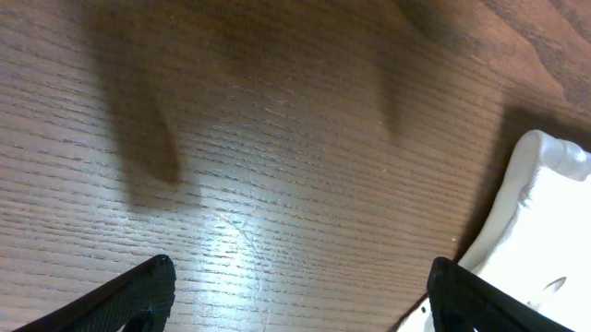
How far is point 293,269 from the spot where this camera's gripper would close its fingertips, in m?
0.051

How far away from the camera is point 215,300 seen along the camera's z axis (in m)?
0.141

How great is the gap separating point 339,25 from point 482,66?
0.066m

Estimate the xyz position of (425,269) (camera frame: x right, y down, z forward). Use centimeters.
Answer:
(7.1, 5.7, 16.6)

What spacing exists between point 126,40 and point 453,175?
0.475 feet

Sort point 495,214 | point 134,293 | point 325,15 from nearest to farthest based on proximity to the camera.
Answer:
1. point 134,293
2. point 325,15
3. point 495,214

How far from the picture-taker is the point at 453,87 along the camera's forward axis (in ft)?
0.408

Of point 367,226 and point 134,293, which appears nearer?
point 134,293

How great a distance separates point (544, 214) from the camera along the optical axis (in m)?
0.155

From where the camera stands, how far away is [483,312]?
68 mm

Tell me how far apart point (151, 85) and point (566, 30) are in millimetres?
167

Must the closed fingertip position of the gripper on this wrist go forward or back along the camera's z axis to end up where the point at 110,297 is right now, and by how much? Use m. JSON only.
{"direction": "back", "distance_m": 0.030}

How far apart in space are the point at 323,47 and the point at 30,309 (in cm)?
15.5

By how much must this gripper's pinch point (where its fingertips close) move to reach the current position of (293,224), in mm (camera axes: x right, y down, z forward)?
(-1, -8, 38)

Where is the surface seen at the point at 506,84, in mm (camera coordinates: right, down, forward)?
(91, -36, 130)

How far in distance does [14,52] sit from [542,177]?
210 millimetres

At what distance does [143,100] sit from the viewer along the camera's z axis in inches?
3.92

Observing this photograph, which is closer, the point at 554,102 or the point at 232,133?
the point at 232,133

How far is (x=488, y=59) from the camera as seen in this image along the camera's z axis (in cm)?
12.3

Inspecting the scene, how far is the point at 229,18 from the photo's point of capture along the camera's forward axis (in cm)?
9.6

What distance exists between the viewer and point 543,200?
0.490 feet

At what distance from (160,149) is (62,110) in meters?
0.031

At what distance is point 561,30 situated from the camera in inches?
4.93

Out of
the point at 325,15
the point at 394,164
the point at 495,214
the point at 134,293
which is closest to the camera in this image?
the point at 134,293

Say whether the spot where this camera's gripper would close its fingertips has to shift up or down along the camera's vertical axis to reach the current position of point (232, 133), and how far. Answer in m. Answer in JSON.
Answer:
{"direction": "up", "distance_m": 0.046}

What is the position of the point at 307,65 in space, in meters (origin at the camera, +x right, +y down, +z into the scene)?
(0.003, -0.036, 0.107)
